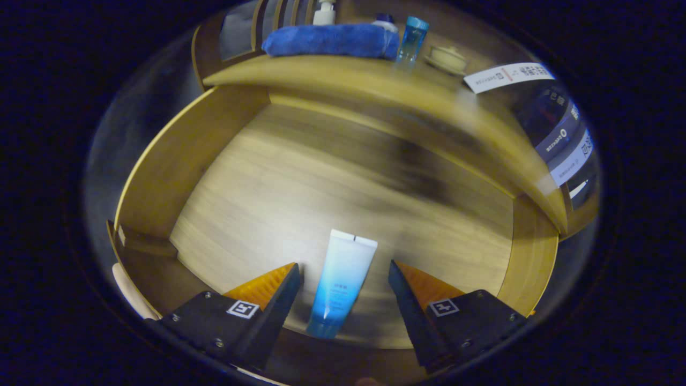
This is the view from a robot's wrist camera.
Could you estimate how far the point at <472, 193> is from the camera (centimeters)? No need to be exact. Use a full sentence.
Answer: Measured from the camera, the point at <472, 193> is 19 centimeters away.
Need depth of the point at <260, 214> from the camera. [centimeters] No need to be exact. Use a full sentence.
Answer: The point at <260, 214> is at a depth of 17 centimeters.
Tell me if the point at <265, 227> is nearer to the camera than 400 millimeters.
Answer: yes
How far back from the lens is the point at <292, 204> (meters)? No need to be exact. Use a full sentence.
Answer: The estimated depth of the point at <292, 204> from the camera is 0.17 meters.
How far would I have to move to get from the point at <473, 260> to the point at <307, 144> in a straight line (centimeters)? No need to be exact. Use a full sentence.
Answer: The distance separating the point at <473, 260> and the point at <307, 144> is roughly 27 centimeters.
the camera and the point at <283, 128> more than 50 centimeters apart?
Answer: no
